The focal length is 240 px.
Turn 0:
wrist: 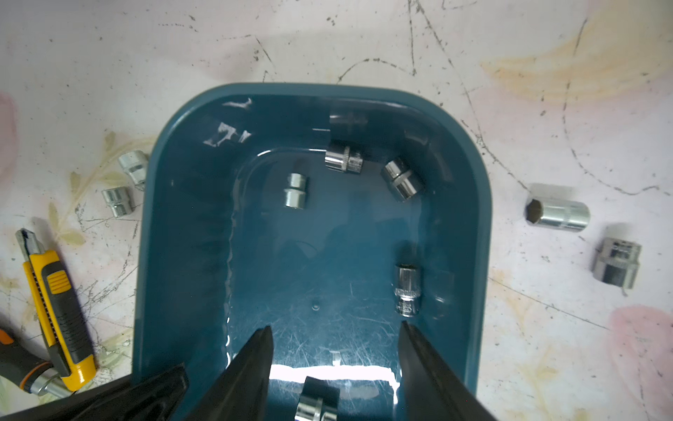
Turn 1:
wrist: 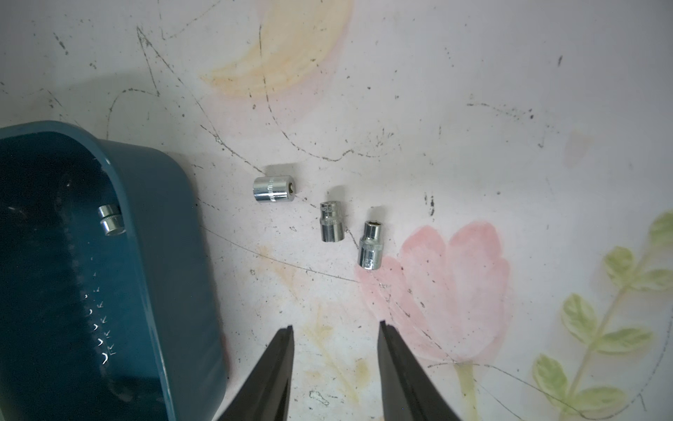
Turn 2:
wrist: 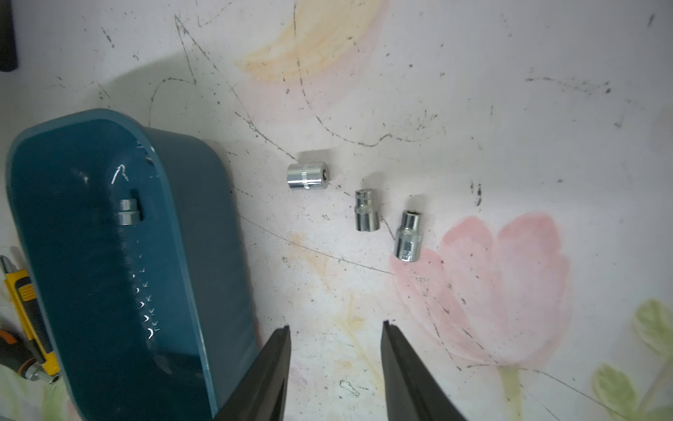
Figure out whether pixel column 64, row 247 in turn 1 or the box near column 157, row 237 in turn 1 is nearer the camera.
the box near column 157, row 237 in turn 1
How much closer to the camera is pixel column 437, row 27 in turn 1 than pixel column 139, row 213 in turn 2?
3.4 in
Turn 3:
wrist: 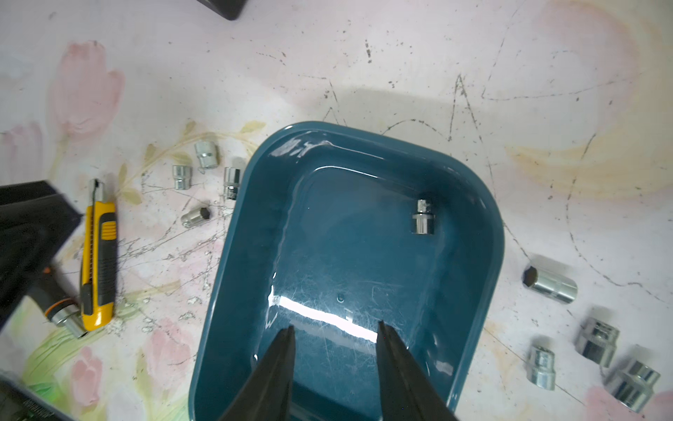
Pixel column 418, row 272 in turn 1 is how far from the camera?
about 6.7 in
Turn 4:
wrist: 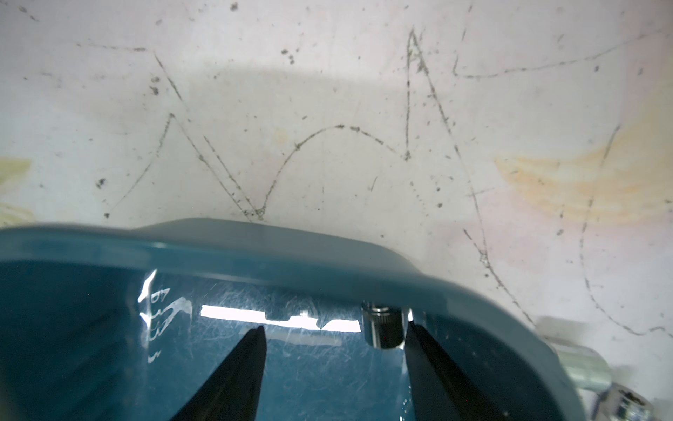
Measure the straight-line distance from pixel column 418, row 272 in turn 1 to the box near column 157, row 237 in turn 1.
about 6.9 in
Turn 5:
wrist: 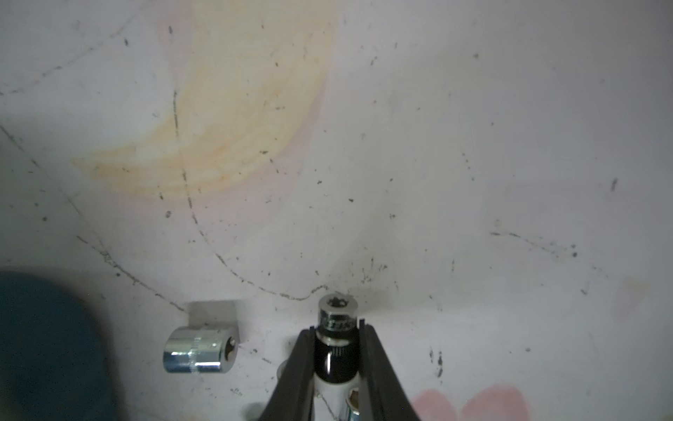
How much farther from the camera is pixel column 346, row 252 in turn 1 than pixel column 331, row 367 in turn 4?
2.4 in
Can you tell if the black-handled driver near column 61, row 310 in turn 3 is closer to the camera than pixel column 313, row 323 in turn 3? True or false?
false
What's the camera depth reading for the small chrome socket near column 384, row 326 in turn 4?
about 3.9 in
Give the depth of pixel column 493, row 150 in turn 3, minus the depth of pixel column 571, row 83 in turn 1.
1.9 in
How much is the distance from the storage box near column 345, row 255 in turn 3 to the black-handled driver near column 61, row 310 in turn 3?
about 13.3 in
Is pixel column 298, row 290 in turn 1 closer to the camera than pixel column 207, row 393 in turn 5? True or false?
false
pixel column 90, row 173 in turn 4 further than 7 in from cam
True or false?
false
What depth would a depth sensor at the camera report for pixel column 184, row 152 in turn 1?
about 7.6 in
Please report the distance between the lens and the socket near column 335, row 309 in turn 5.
about 3.4 in
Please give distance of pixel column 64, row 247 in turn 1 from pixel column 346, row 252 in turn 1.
about 10.3 in
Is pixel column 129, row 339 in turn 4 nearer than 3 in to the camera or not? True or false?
false
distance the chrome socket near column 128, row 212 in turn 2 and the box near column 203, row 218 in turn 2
about 5.4 in
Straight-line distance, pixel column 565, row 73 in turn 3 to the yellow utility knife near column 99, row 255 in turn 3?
about 18.2 in
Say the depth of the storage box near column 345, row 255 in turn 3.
about 8.3 in
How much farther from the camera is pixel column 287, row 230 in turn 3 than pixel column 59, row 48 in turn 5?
4.8 in
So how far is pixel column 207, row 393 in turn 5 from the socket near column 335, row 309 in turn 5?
about 3.7 in
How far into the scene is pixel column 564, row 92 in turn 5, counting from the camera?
about 3.8 in
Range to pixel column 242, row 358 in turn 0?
about 2.9 in
